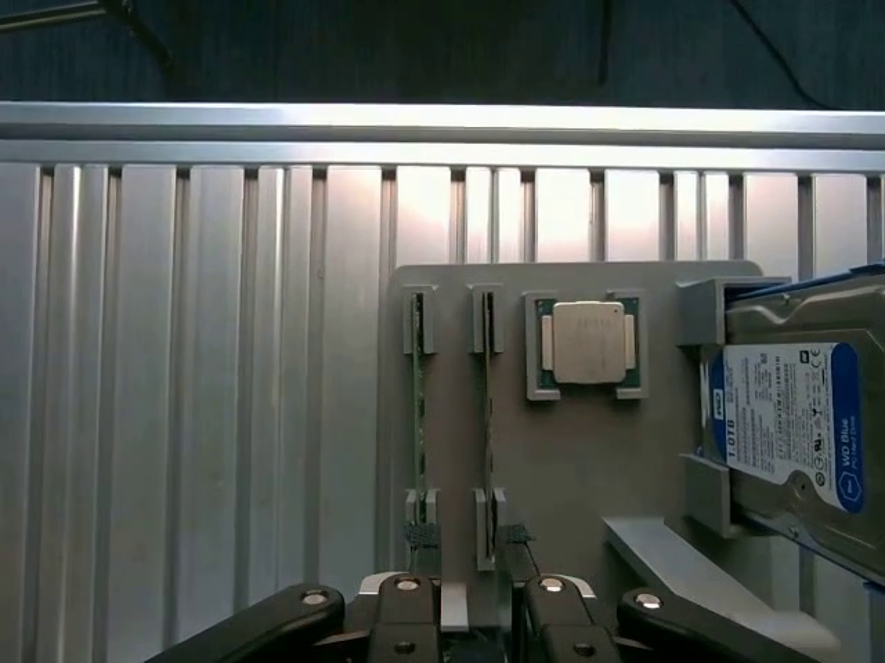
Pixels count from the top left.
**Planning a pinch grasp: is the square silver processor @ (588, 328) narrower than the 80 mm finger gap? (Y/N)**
Y

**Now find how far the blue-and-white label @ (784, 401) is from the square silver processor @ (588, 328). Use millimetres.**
96 mm

